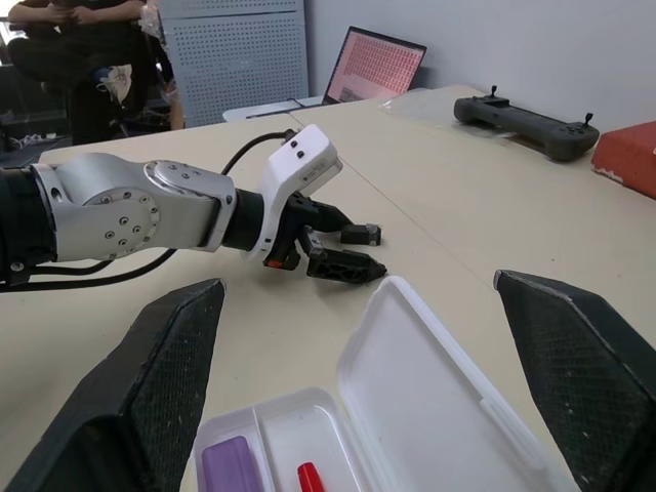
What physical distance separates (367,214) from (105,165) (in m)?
0.275

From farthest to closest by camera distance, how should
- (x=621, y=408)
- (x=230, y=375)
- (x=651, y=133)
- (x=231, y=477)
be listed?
(x=651, y=133) → (x=230, y=375) → (x=231, y=477) → (x=621, y=408)

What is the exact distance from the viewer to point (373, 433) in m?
0.225

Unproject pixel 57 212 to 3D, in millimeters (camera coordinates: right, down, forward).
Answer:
(-152, -20, 227)

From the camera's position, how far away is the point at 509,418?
143 mm

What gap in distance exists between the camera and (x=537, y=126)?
1.908 ft

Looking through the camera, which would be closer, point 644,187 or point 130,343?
point 130,343

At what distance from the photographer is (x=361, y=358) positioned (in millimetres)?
241

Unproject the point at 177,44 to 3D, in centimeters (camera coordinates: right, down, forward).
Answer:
(-44.2, -61.6, 120.7)

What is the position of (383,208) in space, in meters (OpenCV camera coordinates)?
(0.070, -0.044, 0.464)

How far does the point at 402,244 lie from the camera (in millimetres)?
408

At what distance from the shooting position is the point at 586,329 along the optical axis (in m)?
0.070

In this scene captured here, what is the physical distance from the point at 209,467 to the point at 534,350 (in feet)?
0.636

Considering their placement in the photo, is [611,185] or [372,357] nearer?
[372,357]

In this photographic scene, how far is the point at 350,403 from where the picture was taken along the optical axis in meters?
0.239

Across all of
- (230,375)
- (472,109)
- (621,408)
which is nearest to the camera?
(621,408)

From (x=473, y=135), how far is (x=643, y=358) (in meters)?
0.648

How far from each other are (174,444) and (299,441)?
18.7 centimetres

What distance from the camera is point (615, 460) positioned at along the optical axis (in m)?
0.062

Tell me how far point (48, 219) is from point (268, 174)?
151 mm

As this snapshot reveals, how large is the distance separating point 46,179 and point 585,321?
0.882ft

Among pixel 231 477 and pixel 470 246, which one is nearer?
pixel 231 477

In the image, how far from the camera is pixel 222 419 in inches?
9.75
